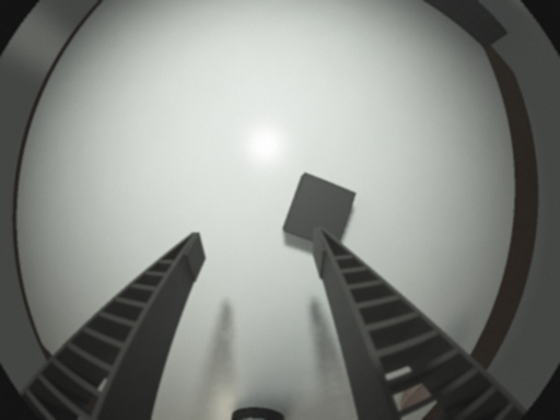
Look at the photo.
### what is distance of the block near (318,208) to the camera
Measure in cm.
Somewhere near 16.7 cm.

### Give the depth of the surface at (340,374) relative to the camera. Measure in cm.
20.0 cm or so.

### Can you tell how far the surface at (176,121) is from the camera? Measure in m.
The camera is 0.186 m from the surface at (176,121).

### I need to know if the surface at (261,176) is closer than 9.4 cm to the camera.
No.

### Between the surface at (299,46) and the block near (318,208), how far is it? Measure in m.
About 0.207 m apart.

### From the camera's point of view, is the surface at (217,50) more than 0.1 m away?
Yes.

